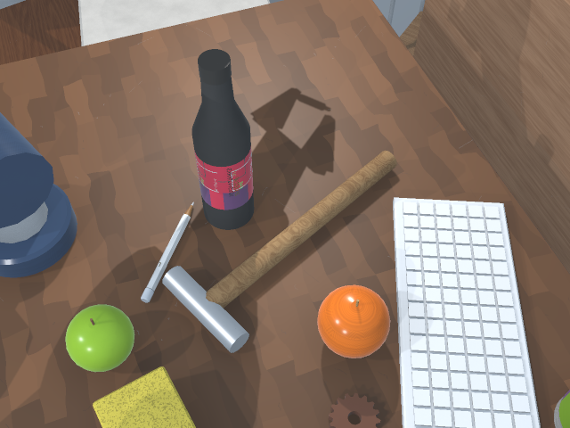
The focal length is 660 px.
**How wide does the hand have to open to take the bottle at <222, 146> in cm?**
6

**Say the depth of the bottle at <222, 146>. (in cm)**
66

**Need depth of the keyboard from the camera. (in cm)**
69

